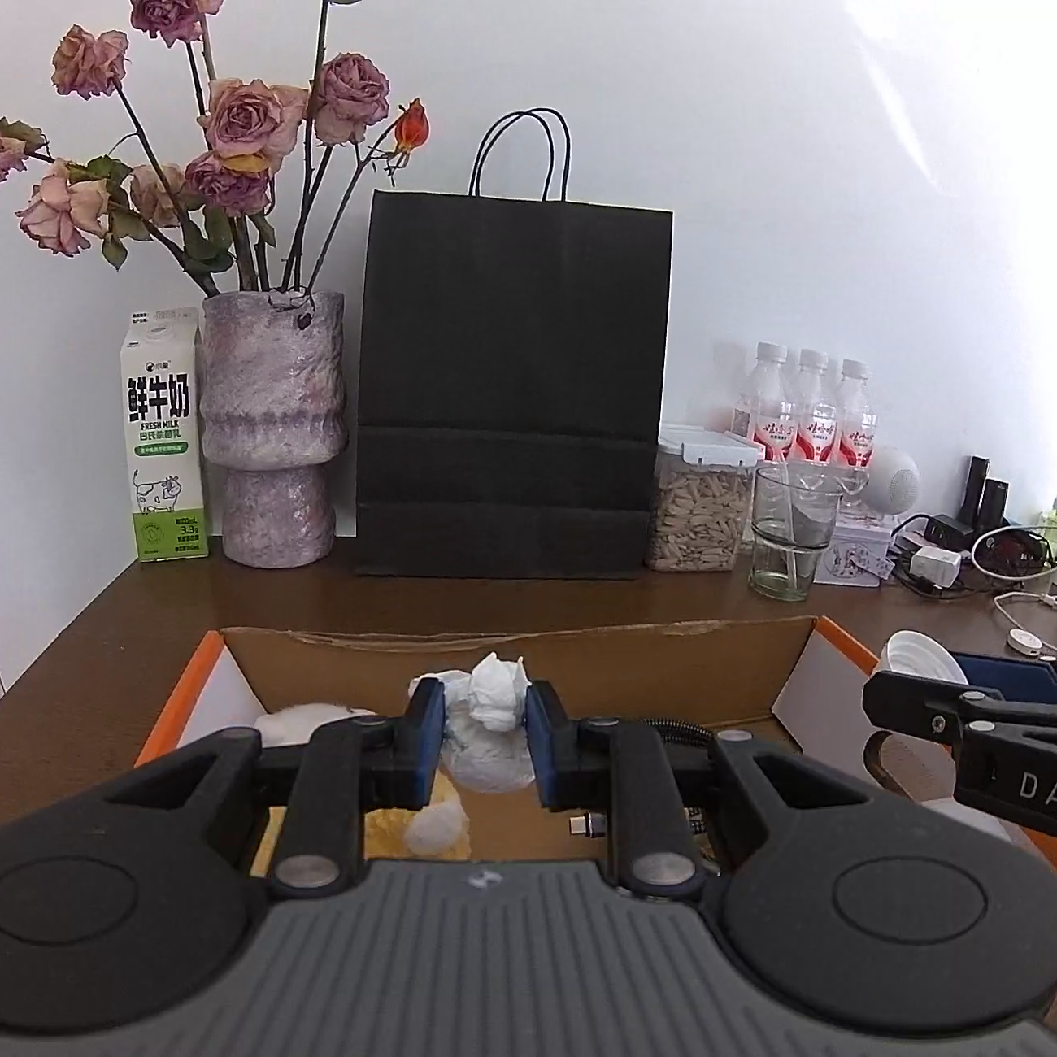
Seen from the camera, of the milk carton located at (159, 383) and the cardboard box located at (715, 673) the further one is the milk carton.
The width of the black paper bag located at (516, 324) is 24.6 cm.
From the milk carton located at (159, 383) to the black paper bag located at (516, 324) it is 31.2 cm.
Relative to the camera, the black paper bag located at (516, 324) sits at a depth of 46.7 cm.
